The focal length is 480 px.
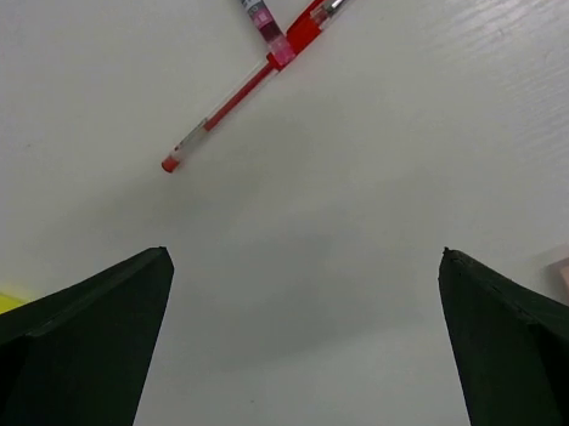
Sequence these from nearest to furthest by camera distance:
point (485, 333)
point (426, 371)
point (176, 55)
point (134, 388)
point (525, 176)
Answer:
point (485, 333) → point (134, 388) → point (525, 176) → point (176, 55) → point (426, 371)

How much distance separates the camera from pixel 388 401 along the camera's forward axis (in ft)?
0.94

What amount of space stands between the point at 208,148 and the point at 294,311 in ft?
0.35

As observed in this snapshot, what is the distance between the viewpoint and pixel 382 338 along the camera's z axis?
0.28 m

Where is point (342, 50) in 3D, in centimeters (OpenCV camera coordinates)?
(2.9, -8.1, 23.3)

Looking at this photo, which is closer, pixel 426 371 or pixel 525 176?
pixel 525 176

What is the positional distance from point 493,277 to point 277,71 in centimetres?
16.9

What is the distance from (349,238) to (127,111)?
14.2 centimetres

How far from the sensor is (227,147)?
26.3 cm

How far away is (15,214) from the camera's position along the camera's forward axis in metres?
0.31

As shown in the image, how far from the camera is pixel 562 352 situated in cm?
7.1

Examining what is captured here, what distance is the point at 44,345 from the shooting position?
0.290ft

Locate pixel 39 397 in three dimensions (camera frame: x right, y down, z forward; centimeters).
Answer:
(-4.3, 3.2, 8.7)

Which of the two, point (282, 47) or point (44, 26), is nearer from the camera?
point (282, 47)

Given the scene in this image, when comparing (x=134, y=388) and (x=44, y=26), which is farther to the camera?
(x=44, y=26)

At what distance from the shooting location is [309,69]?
0.24 metres

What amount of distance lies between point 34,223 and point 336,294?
0.631ft

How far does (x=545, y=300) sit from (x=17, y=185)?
0.990 ft

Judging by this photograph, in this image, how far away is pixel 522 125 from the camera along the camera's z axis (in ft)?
0.73

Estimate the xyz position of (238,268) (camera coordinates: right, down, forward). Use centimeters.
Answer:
(-2.6, 3.3, 28.4)

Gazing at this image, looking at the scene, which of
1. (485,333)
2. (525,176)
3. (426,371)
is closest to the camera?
(485,333)

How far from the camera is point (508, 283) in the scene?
4.19 inches

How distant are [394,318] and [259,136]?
0.13m
